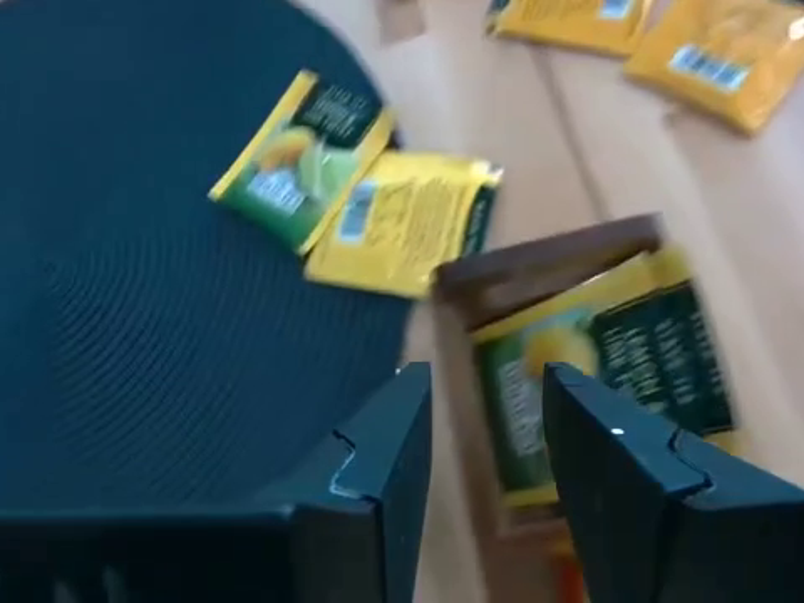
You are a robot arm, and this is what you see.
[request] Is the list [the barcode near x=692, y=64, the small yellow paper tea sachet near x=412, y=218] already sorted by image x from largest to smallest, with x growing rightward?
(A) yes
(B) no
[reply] A
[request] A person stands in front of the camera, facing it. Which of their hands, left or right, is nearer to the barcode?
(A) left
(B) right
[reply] A
